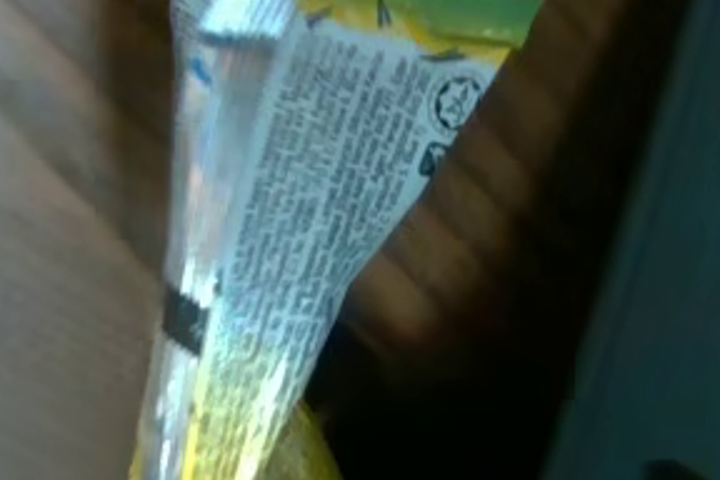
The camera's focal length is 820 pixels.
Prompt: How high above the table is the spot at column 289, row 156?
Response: It's 0.026 m up.

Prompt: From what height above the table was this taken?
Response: The camera is at 0.140 m.

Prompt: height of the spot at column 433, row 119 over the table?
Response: Its height is 0.029 m.

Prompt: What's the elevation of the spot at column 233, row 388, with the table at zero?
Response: It's 0.030 m up.

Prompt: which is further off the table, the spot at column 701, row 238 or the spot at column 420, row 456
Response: The spot at column 701, row 238 is higher.

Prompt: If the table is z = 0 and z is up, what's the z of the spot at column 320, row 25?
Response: Its height is 0.021 m.

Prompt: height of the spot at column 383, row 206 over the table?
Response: Its height is 0.030 m.

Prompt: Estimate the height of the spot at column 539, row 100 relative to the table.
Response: It's 0.000 m up.

